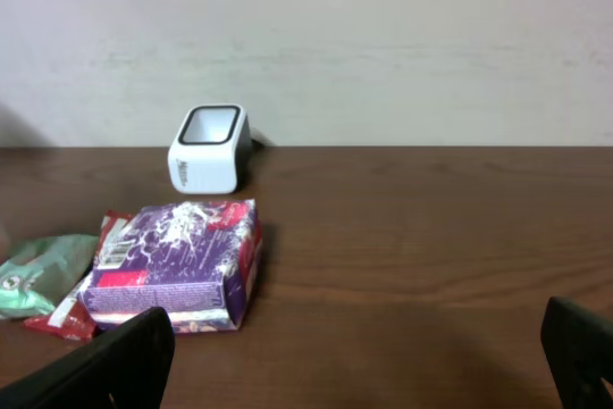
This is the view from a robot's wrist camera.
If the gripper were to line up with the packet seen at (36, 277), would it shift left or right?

Left, I think.

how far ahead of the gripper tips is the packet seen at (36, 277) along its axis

The packet seen at (36, 277) is 17.3 cm ahead.

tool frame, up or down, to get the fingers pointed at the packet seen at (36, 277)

Move the gripper down.

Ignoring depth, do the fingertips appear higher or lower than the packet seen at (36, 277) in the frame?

The fingertips are lower in the frame.

